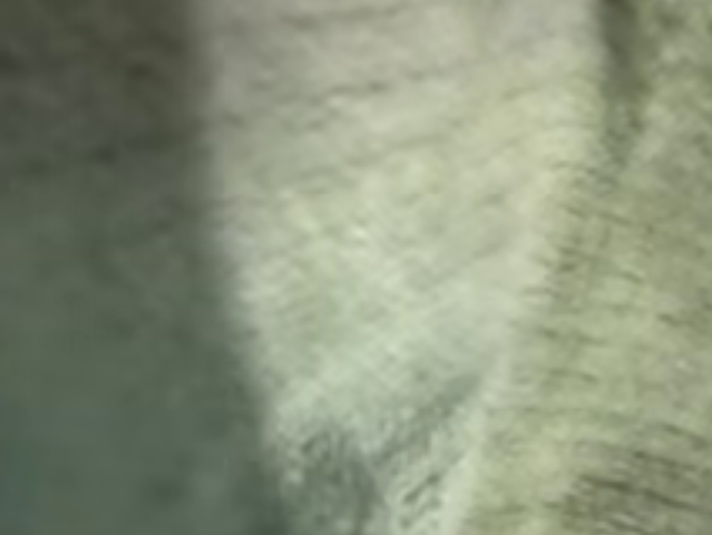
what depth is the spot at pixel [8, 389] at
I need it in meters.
0.075 m
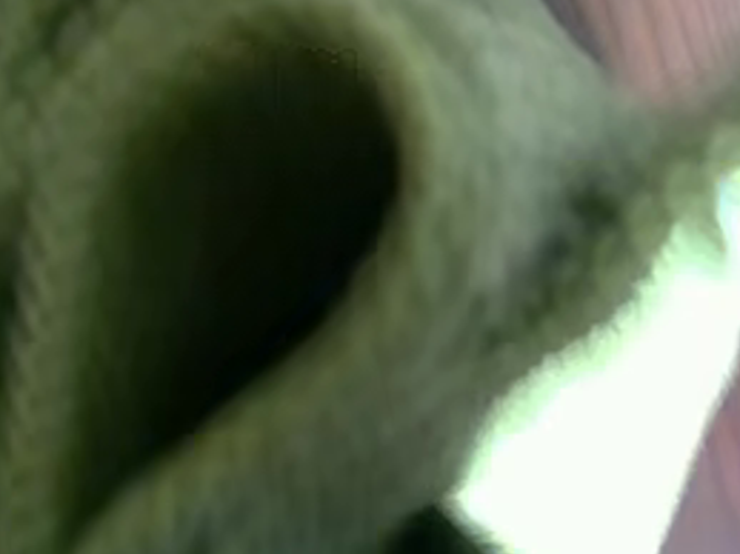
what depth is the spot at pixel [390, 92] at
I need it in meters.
0.077 m
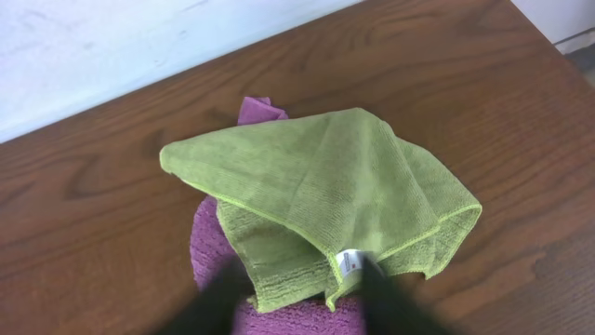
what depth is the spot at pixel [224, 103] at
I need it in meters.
0.342 m
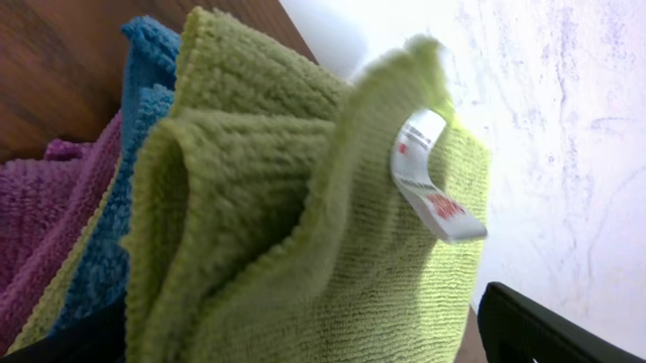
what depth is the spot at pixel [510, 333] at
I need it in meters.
0.080 m
